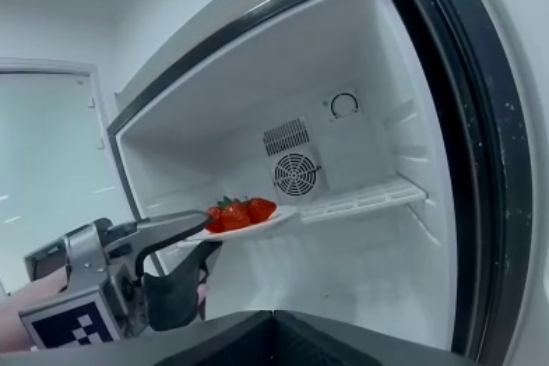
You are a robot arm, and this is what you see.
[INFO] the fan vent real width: 0.082 m
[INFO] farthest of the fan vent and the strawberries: the fan vent
